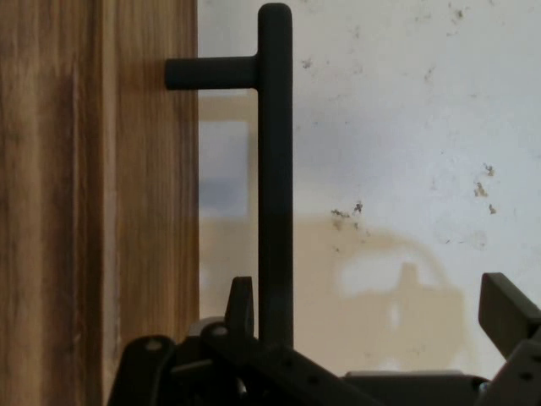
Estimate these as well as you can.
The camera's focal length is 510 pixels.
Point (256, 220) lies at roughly 28.7 centimetres from the camera.
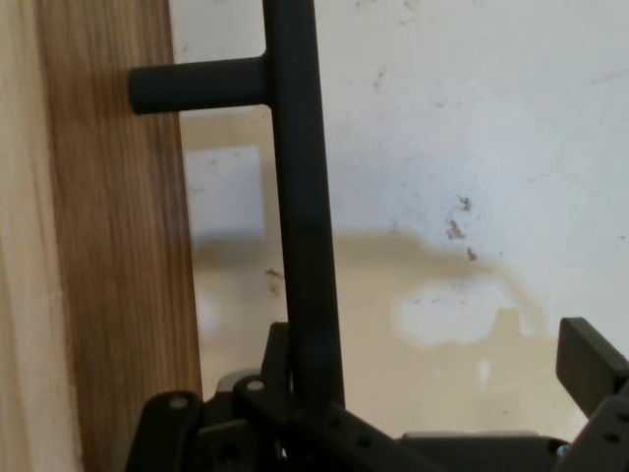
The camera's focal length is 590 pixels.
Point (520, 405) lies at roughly 23.8 centimetres from the camera.
